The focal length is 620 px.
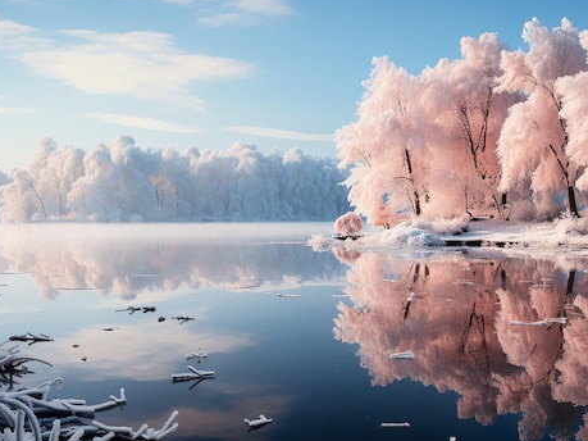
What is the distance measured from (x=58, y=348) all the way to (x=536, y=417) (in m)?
5.64

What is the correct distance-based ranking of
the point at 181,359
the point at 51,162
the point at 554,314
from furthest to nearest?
the point at 51,162 > the point at 554,314 > the point at 181,359

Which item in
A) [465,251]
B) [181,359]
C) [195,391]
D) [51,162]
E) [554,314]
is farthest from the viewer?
[51,162]

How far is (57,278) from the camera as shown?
51.2 ft

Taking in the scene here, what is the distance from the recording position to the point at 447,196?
35.5 meters

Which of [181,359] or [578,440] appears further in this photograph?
[181,359]

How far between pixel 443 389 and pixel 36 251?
75.1ft

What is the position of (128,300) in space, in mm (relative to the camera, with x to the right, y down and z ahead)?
(-3163, 1534, 11939)

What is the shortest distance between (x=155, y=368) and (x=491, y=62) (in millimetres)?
35149

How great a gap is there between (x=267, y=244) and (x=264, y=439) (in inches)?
1043

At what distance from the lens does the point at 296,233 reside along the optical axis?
1804 inches

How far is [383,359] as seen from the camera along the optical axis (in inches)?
277

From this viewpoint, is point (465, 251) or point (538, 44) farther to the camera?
point (538, 44)

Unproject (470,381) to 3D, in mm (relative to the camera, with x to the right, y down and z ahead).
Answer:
(1752, 1593, 6068)

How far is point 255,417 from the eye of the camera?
5123mm

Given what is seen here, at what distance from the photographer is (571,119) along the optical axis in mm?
27255

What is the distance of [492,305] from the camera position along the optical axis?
34.3 ft

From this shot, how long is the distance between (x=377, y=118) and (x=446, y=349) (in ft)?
97.9

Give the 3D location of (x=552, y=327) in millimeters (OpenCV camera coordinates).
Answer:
(3619, 1495, 8528)

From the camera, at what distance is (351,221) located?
37.4 metres

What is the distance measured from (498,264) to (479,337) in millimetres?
10955

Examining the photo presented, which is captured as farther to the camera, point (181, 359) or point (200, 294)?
point (200, 294)

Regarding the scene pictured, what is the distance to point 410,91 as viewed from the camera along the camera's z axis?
37.2 metres
